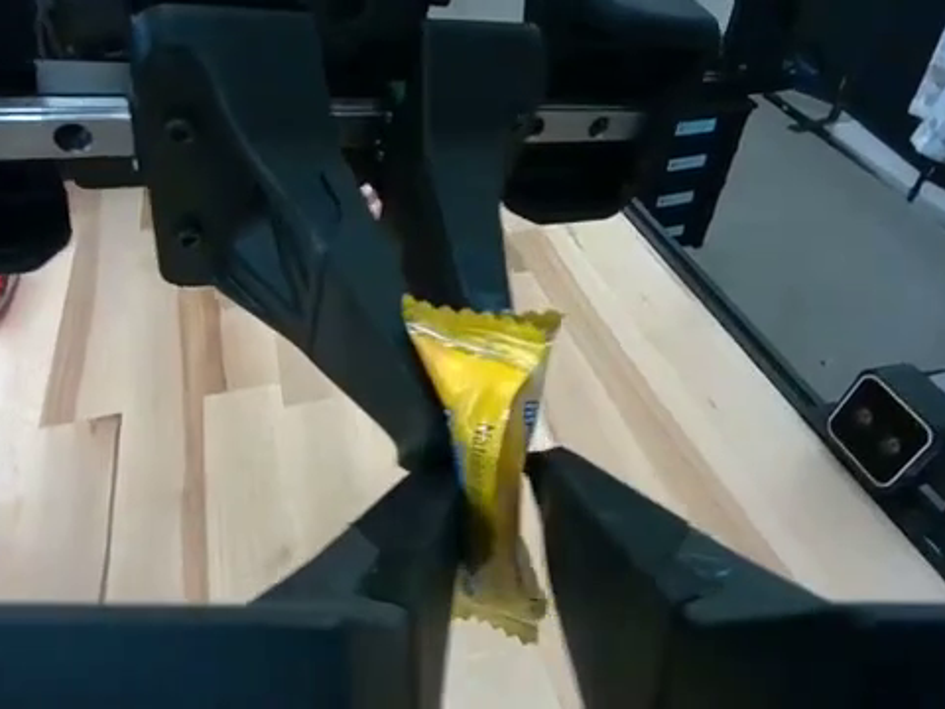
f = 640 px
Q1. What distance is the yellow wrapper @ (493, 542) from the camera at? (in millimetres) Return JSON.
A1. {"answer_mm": 96}

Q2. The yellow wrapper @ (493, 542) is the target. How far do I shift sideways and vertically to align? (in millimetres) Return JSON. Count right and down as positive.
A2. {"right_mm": -2, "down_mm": 3}

